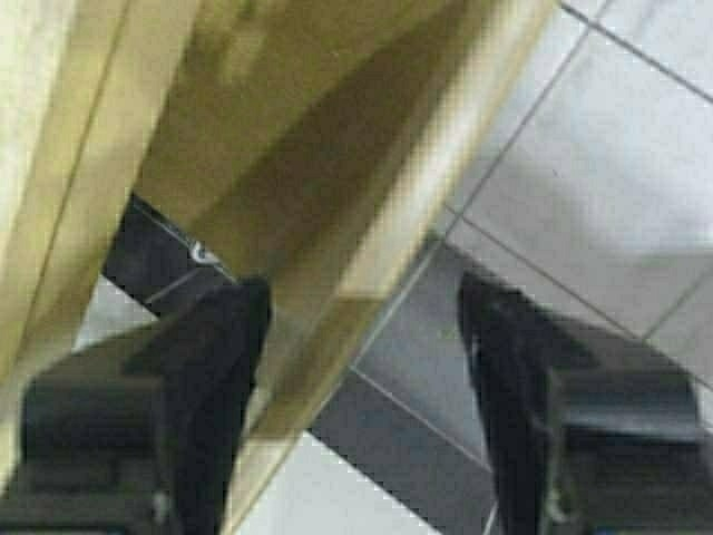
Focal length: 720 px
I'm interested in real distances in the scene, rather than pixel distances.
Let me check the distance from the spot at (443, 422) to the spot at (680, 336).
About 0.345 m, straight-line.

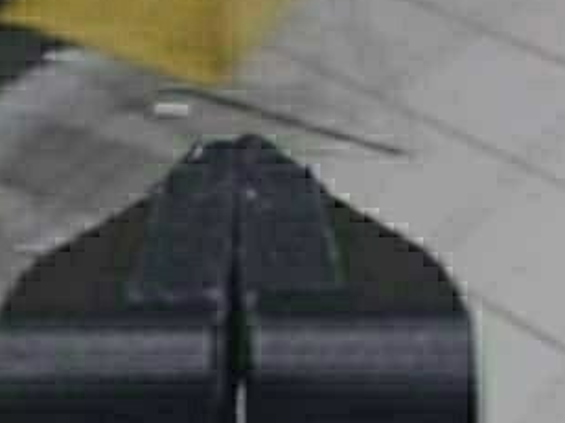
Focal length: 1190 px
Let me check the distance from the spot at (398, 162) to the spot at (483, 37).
About 0.372 m, straight-line.

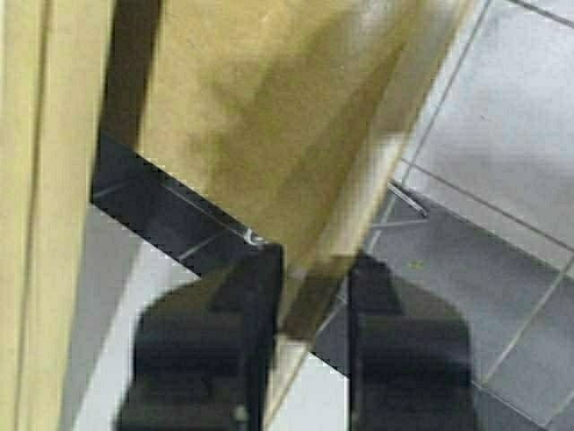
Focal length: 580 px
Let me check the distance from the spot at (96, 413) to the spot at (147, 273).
About 0.283 m, straight-line.

